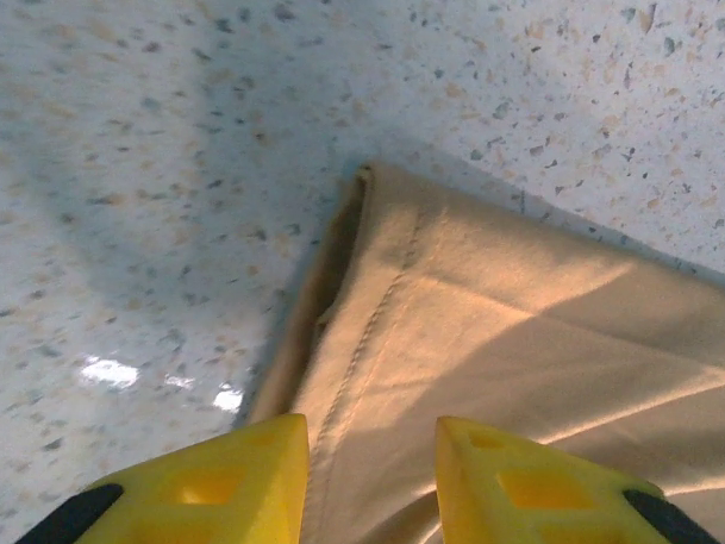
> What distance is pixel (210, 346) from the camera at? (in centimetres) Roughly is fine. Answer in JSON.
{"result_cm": 11}
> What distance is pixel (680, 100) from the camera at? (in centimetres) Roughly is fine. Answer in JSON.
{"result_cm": 12}
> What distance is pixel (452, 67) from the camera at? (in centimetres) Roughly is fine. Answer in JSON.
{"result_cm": 10}
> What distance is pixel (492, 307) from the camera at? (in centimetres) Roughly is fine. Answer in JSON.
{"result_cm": 12}
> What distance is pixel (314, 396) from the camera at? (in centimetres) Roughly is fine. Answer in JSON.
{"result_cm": 12}
